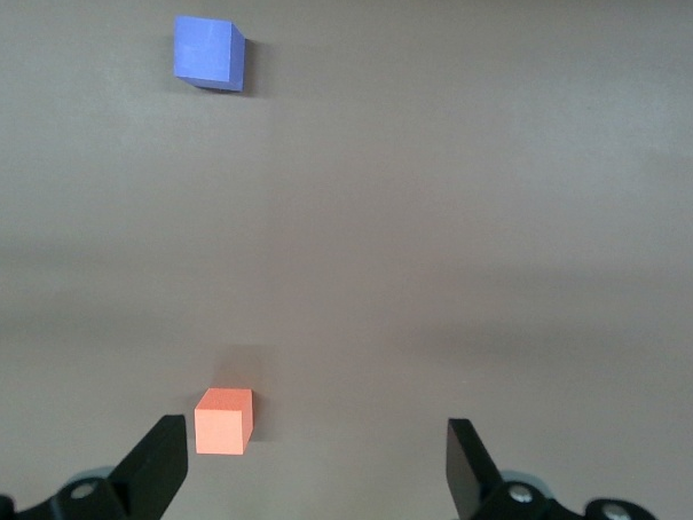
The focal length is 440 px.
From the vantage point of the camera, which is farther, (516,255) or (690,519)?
(690,519)

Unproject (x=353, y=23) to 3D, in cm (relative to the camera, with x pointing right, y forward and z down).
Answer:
(0.8, 51.6, -27.5)

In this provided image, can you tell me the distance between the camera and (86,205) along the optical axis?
1.840ft

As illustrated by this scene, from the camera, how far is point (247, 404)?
593 millimetres

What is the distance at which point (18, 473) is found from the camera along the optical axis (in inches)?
25.26

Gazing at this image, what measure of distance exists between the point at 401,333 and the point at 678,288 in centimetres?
37.4

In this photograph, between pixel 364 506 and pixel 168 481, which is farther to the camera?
pixel 364 506

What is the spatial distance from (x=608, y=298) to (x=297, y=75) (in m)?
0.49

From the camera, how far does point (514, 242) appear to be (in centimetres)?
56.9

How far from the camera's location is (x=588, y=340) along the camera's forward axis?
596 millimetres

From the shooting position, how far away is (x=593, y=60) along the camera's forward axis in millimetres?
523

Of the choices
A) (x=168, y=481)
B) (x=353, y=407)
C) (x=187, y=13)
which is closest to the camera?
(x=168, y=481)

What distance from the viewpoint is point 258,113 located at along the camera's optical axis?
53.8 cm

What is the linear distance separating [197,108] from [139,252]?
19.8 centimetres

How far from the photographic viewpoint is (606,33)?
0.52 meters

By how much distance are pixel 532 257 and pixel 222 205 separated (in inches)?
15.84

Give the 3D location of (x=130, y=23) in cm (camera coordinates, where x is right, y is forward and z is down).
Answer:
(-25.2, 51.7, -27.6)

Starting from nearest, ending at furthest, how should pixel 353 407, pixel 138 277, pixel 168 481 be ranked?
pixel 168 481 → pixel 138 277 → pixel 353 407

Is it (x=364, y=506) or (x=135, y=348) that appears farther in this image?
(x=364, y=506)

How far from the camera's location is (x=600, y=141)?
1.779 ft

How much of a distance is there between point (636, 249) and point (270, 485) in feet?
1.98

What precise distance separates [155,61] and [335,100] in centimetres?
21.7

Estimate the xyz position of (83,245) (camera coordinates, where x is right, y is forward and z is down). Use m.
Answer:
(-0.340, 0.572, -0.018)
